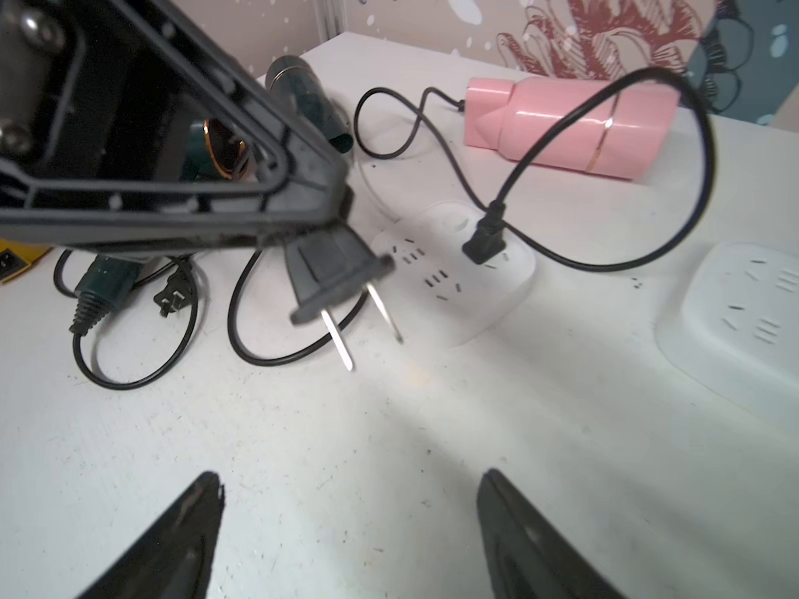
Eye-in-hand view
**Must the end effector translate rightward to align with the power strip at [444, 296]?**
yep

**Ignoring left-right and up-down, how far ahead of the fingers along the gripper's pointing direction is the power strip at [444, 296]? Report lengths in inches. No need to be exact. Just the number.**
5

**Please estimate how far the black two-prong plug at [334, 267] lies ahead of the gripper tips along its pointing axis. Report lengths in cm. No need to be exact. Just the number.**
1

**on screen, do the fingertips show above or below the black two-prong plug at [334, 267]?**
below

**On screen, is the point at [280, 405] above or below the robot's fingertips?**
above

